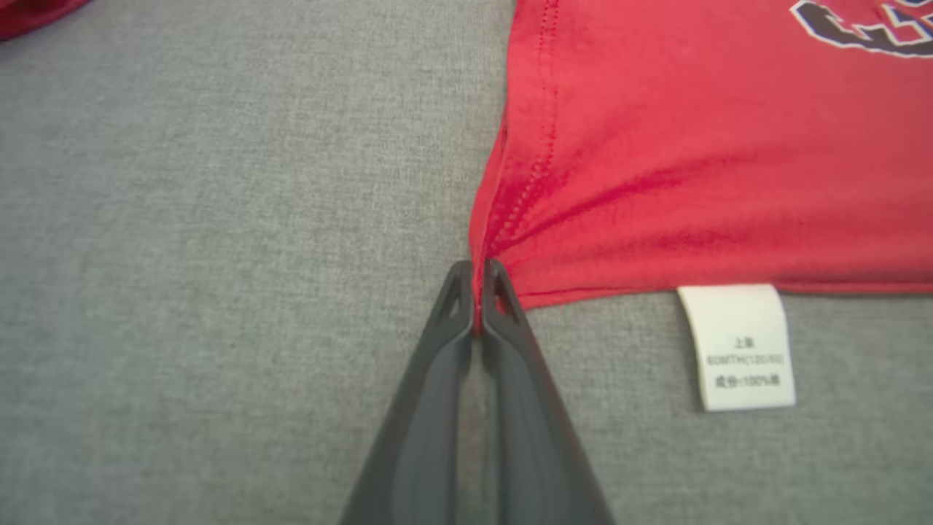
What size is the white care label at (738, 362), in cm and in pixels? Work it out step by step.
Real size ≈ 3.3 cm
Edges: (729, 285), (745, 410)
Size in the image = √((745 - 729)² + (410 - 285)²) = 126 px
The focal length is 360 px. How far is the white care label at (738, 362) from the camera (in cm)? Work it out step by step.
Distance from the camera = focal length · real size / size in the image = 360 · 3.3 / 126 = 9.4 cm
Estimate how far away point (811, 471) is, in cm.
8.4
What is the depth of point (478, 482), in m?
0.080
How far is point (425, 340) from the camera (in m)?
0.076
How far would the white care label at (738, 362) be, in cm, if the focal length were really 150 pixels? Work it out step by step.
Distance from the camera = focal length · real size / size in the image = 150 · 3.3 / 126 = 3.9 cm
